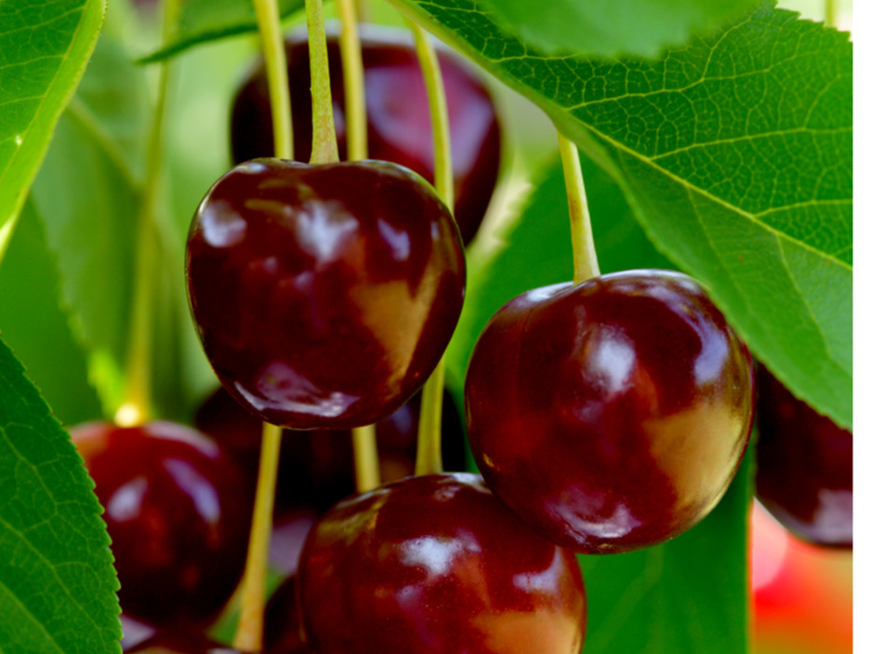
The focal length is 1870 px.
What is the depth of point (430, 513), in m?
0.137
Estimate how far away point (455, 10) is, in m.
0.135
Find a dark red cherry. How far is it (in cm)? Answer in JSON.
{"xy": [610, 407], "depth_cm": 12.8}
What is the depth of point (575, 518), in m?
0.130
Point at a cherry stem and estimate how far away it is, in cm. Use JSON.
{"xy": [441, 186], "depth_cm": 15.0}
